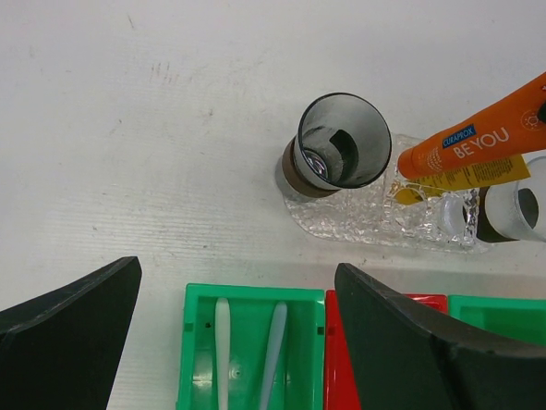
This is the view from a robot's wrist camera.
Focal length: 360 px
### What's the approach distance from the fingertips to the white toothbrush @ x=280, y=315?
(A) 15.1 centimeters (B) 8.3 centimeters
B

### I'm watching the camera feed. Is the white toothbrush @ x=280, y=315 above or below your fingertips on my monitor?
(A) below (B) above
A

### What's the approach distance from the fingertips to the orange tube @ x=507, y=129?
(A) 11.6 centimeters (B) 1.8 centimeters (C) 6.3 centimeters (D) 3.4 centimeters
A

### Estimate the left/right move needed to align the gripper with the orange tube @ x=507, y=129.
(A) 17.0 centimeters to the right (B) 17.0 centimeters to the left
A

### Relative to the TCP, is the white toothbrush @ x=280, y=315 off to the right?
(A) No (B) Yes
B

